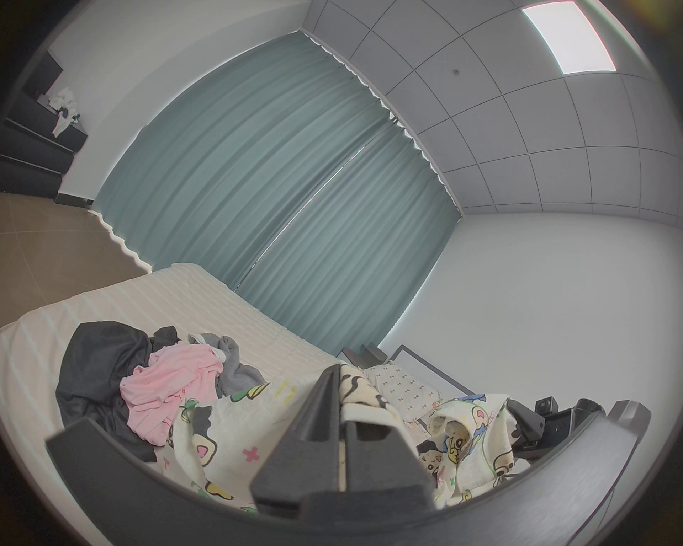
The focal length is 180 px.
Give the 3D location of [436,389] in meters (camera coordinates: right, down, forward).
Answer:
(0.803, 0.967, 1.269)

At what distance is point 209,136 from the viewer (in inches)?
44.01

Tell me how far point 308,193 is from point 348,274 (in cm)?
84.4

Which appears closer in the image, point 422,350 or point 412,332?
point 422,350

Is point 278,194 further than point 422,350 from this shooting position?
No

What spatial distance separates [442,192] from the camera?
2.175 metres

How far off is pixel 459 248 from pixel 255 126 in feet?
8.491

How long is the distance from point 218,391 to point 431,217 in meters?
2.504

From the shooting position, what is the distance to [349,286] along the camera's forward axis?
183.3 cm

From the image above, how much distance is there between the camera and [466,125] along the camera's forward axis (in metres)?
1.303

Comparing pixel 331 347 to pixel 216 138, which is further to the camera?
pixel 331 347

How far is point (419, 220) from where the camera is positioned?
2064 millimetres

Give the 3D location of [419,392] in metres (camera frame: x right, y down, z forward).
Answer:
(0.634, 0.956, 1.236)

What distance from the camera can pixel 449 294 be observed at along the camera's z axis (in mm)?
1827

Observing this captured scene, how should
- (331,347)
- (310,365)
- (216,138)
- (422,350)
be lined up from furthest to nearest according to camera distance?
(331,347) → (422,350) → (216,138) → (310,365)

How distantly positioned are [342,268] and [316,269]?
10.16 inches

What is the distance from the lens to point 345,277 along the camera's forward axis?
5.910 feet

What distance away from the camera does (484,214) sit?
6.775 feet

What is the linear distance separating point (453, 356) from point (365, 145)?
2.180m

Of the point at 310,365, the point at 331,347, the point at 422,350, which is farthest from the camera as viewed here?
the point at 331,347

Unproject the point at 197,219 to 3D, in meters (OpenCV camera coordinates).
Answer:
(-1.141, -0.428, 1.220)

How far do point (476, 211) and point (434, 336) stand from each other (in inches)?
72.12

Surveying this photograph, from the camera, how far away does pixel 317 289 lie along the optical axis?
1711 millimetres
